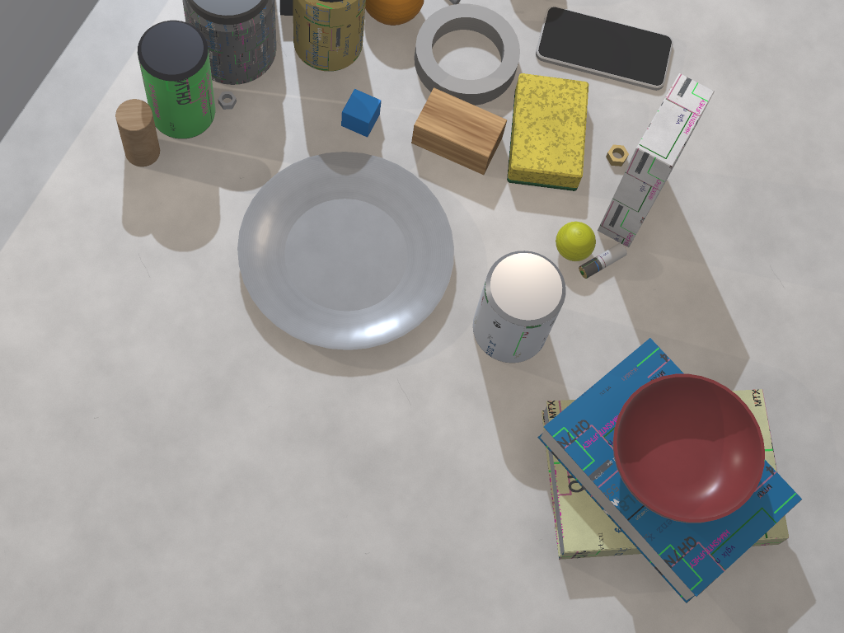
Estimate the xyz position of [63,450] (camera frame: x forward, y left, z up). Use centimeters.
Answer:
(127.3, 33.2, -12.4)

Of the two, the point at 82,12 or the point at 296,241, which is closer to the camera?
the point at 296,241

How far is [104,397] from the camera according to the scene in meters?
1.29

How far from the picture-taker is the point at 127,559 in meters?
1.24

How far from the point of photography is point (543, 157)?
138.6 centimetres

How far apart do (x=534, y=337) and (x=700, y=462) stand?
0.618 ft

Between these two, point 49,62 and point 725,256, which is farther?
point 49,62

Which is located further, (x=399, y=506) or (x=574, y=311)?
(x=574, y=311)

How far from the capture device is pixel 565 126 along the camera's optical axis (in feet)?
4.59

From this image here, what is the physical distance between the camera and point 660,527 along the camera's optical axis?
122.3 cm

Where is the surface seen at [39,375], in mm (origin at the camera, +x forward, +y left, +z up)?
(1297, 360, -56)

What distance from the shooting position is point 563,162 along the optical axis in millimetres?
1385

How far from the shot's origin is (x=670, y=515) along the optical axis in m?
1.18

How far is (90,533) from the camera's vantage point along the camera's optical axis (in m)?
1.25

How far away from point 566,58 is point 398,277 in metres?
0.31

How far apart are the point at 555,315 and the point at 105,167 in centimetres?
48.1

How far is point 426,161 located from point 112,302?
346 mm

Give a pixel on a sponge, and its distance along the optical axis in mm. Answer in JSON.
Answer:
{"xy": [548, 132], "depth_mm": 1396}

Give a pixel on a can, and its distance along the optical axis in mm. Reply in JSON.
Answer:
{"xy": [518, 306], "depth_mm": 1242}
